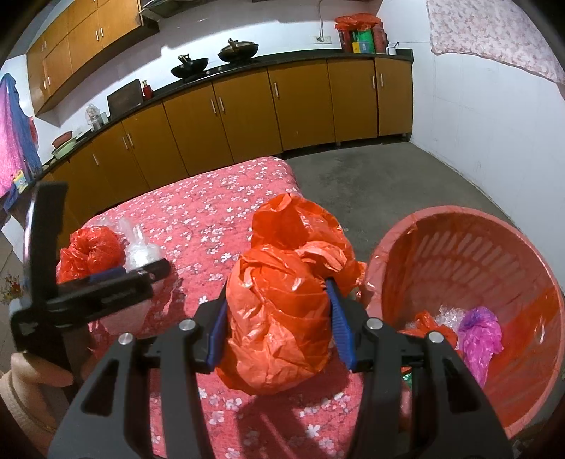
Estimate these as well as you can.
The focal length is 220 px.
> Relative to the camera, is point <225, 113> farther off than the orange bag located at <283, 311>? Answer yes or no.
yes
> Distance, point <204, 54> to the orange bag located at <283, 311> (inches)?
83.2
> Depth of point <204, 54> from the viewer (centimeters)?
134.0
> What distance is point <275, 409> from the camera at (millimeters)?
106
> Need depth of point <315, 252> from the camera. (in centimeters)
10.7
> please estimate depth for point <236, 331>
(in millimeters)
86
